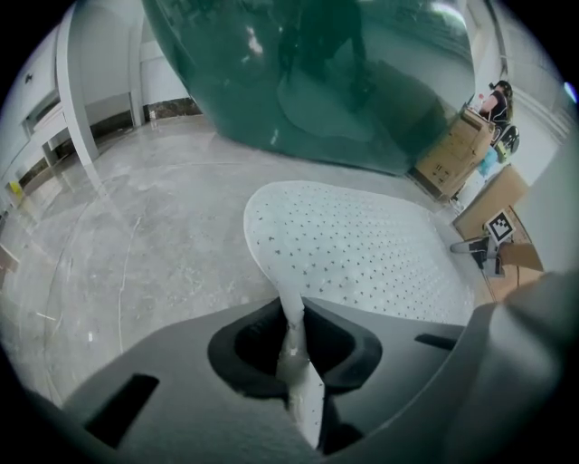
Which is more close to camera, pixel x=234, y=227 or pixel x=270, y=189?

Pixel x=234, y=227.

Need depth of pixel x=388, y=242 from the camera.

About 7.9 inches.

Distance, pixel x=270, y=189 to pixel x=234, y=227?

About 3.3 inches.

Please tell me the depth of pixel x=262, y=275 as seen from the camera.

About 5.1 inches.

